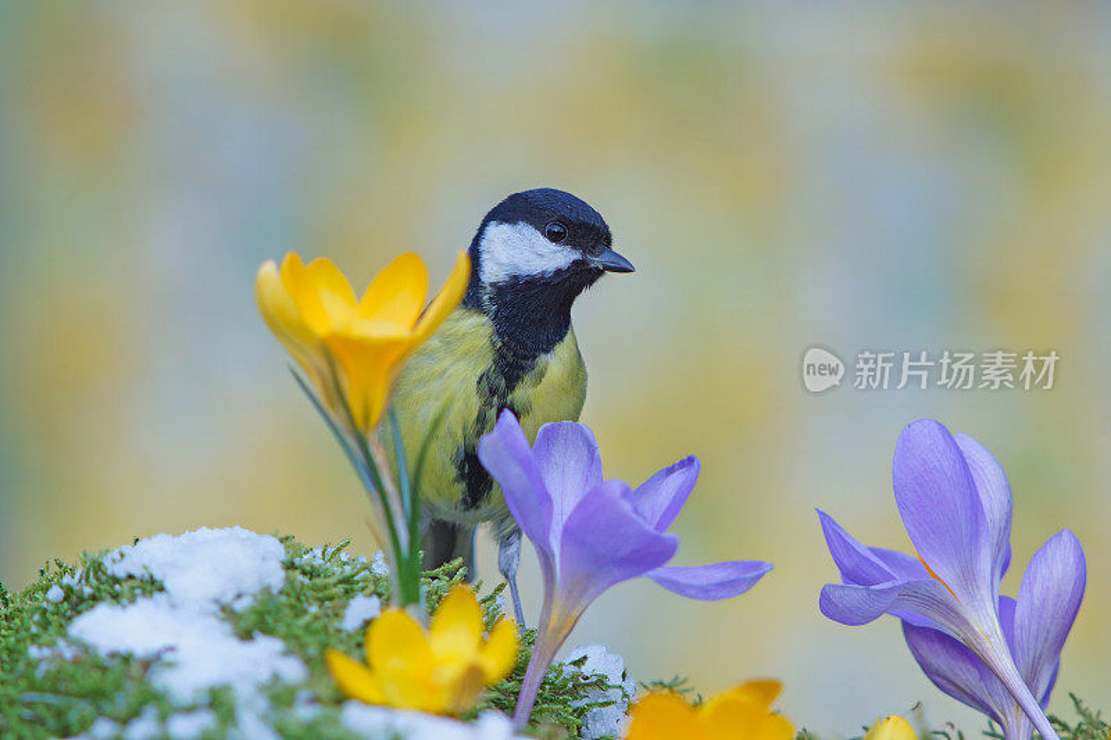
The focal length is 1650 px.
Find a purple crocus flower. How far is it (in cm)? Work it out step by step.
Location: (595, 531)
Edges: (489, 433), (728, 597)
Size in pixels = sqrt((728 - 489)^2 + (597 - 433)^2) = 290 px
Physical size ≈ 6.7 cm
Depth = focal length * physical size / size in pixels = 1650 * 6.7 / 290 = 38.1 cm
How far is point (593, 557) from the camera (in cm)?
37.7
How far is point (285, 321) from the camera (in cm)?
37.0
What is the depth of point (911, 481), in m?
0.400
